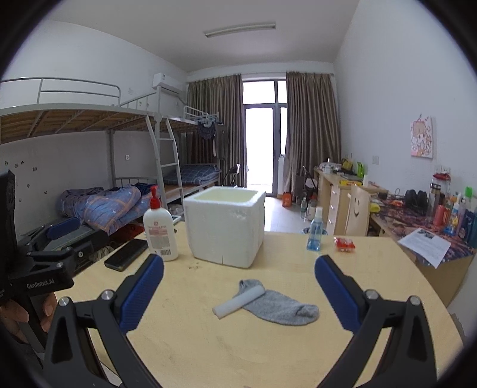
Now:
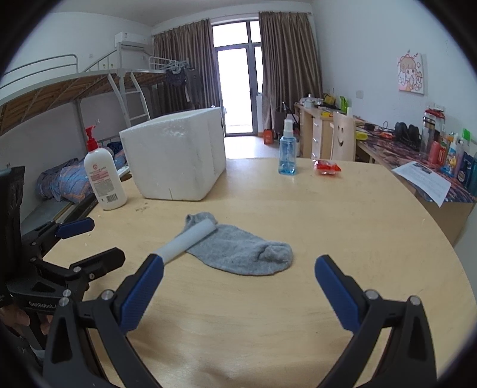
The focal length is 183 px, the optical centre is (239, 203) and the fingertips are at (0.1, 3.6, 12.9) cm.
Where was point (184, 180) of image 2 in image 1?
[237, 252]
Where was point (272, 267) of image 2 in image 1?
[305, 320]
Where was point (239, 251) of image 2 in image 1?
[283, 309]
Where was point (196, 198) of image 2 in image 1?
[244, 266]
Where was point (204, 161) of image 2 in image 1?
[254, 237]
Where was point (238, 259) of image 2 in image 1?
[283, 314]
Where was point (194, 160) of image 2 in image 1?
[248, 238]
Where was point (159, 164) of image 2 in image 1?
[217, 235]
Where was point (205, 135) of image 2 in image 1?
[257, 215]
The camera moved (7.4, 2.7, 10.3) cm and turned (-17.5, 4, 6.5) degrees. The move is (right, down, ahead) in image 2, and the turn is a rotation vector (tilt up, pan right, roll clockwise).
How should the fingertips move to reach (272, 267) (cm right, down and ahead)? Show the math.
Same point in image 1: (305, 320)
Lens distortion: too large to triangulate
Depth by eye: about 20.8 cm
Right of the camera: about 4.0 cm
Down from the camera: about 7.7 cm
From the fingertips = (right, down, depth) - fingertips = (4.0, 7.7, 20.8) - (0.1, 3.6, 12.9) = (3.9, 4.1, 7.9) cm
Is that point where the fingertips would close? no
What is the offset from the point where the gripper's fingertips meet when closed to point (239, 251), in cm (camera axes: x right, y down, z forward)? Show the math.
Same point in image 1: (283, 309)
Lens distortion: too large to triangulate
Depth by eye: about 23.2 cm
Right of the camera: about 0.1 cm
Down from the camera: about 6.2 cm
From the fingertips = (right, down, depth) - fingertips = (0.1, 6.2, 23.2) - (0.1, 3.6, 12.9) = (0.0, 2.6, 10.3) cm
Is that point where the fingertips would close? no
